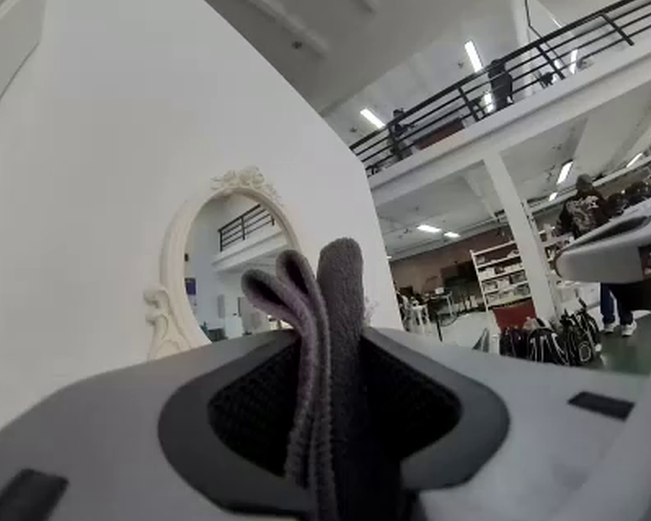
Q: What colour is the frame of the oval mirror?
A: The mirror's frame is white.
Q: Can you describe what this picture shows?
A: A soft folded cloth stands upright between dark gripper pads, with an ornate mirror against a white wall and a large indoor space with shelves, people and a railed upper level beyond.
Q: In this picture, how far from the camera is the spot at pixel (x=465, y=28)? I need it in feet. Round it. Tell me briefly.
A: Along the camera's viewing axis, the spot at pixel (x=465, y=28) is 10 feet out.
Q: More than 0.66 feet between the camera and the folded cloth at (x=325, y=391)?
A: no
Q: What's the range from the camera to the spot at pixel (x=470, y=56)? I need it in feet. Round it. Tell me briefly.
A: Looking through the camera, the spot at pixel (x=470, y=56) is about 12 feet away.
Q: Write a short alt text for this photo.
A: A gripper's view of a folded cloth in front of an ornate mirror, with a workshop and an upper walkway behind.
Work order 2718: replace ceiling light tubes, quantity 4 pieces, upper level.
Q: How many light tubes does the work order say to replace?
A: The work order says to replace 4 light tubes.
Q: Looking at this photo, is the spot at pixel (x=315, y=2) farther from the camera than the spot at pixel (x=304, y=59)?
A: no
